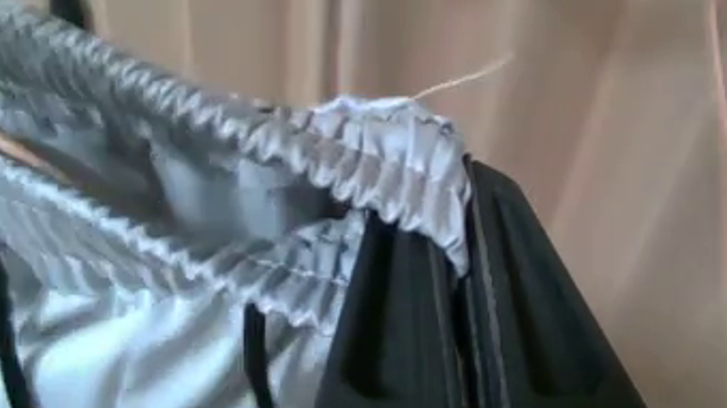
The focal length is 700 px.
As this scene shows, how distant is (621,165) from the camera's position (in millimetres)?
594

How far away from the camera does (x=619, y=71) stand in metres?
0.544

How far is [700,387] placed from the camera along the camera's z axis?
702 mm

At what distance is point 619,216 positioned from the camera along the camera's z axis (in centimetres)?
62.6

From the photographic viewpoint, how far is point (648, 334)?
2.261 ft

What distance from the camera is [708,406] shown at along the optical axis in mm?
711

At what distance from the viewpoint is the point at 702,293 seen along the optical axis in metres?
0.631

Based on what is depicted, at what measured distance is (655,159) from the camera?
57.4 centimetres
